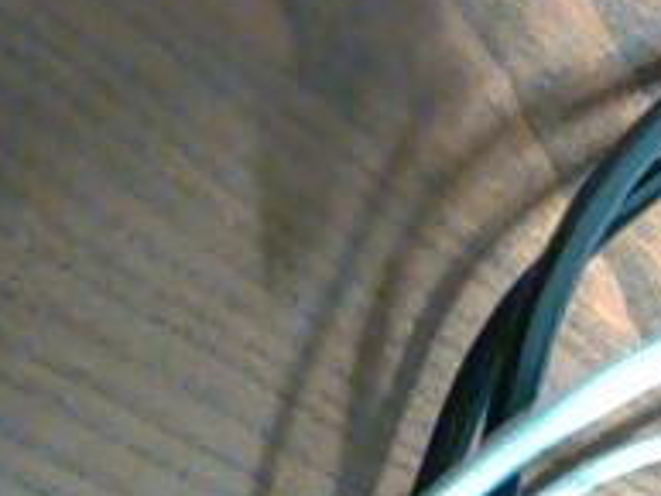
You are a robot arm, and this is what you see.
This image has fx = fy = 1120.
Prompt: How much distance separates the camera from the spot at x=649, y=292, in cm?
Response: about 16.2 cm

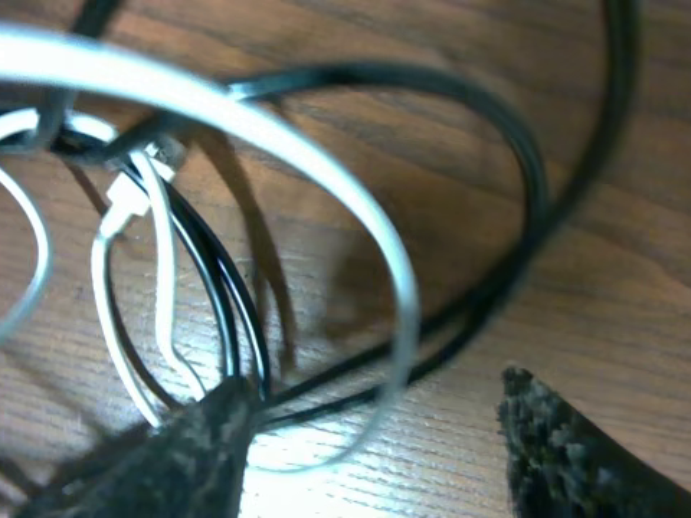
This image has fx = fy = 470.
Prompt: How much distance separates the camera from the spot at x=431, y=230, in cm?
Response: about 13.3 cm

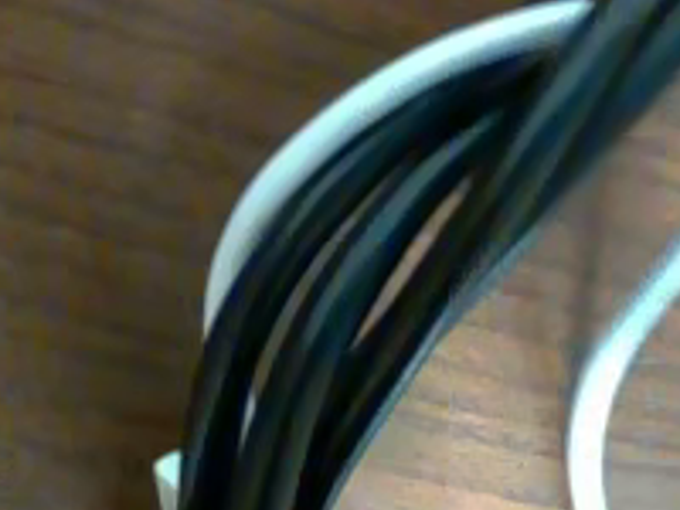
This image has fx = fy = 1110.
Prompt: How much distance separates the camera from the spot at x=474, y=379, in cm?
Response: about 11.3 cm

